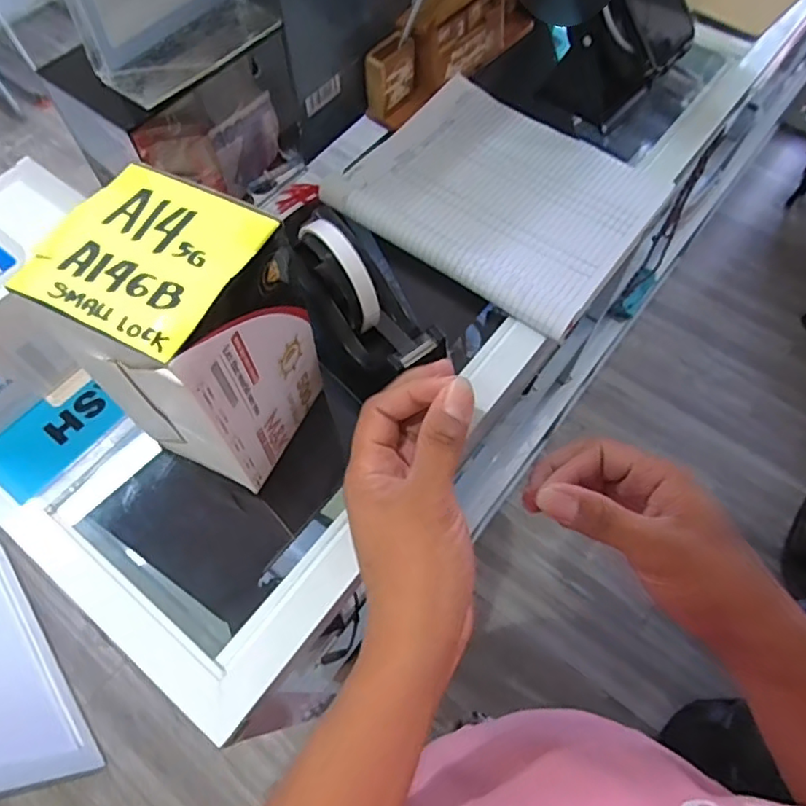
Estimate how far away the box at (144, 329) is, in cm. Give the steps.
Endpoints: (74, 207), (297, 430)
Actual size ≈ 18.9 cm
Size in pixels = √((297 - 74)² + (430 - 207)²) = 315 px
Focal length ≈ 570 px
Depth = focal length · actual size / size in pixels = 570 · 18.9 / 315 = 34.2 cm
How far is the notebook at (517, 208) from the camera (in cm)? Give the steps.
Endpoints: (394, 132), (618, 266)
Actual size ≈ 23.5 cm
Size in pixels = √((618 - 394)² + (266 - 132)²) = 261 px
Depth = focal length · actual size / size in pixels = 570 · 23.5 / 261 = 51.3 cm
